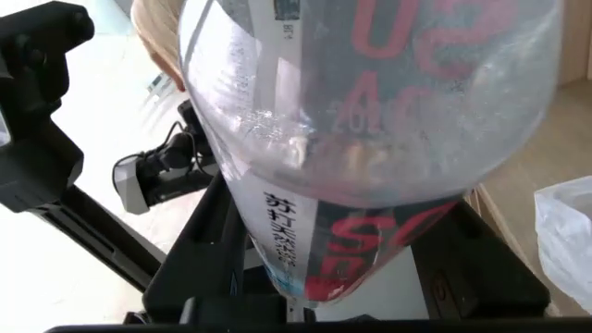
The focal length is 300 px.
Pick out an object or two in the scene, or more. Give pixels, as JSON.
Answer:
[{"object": "bottle", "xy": [371, 110]}]

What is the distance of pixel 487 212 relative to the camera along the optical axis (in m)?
0.61
